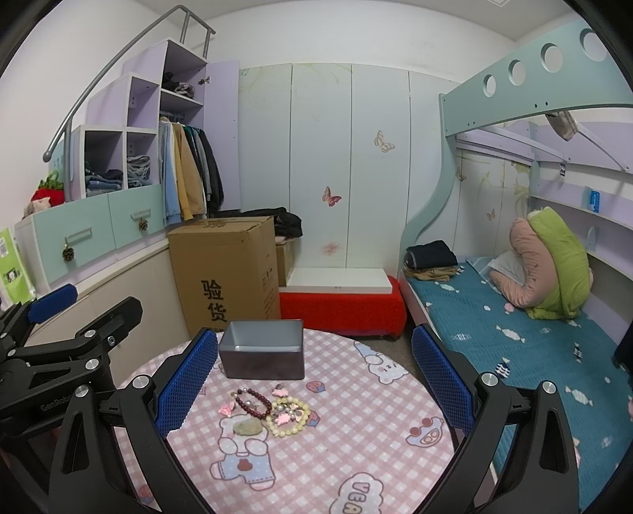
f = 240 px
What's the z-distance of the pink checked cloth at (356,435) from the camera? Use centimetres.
28.1 centimetres
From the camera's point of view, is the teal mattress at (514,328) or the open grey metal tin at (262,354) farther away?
the teal mattress
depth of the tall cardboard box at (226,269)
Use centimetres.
101.6 centimetres
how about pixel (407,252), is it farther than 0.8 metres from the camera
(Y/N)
Y
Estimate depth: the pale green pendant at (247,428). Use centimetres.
29.3 centimetres
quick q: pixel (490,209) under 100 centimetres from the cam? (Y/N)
N
